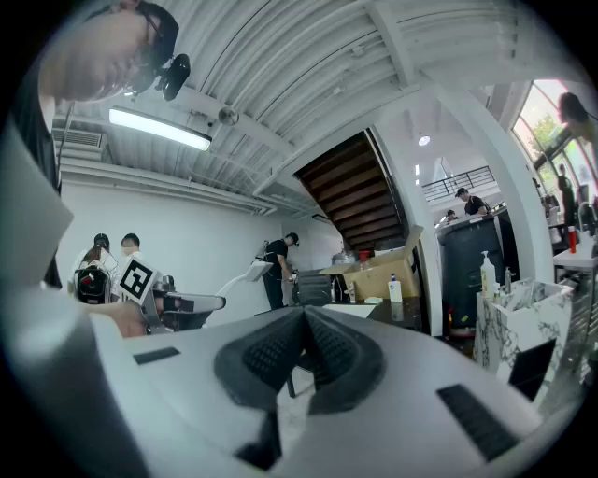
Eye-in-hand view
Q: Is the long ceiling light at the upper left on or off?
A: On
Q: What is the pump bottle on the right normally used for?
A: It is used to dispense a liquid, such as soap or sanitizer, by pressing the top.
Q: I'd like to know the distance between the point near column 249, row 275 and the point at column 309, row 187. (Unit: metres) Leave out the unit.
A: 2.37
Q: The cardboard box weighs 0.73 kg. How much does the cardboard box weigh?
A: The cardboard box weighs 0.73 kg.
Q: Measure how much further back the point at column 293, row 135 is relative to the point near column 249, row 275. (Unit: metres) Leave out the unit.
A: 1.40
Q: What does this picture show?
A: A fisheye view past a gripper's dark jaws shows a white-walled room where several people are standing or working among tables, bottles, a cardboard box and a staircase.
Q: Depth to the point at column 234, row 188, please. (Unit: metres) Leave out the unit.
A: 2.56
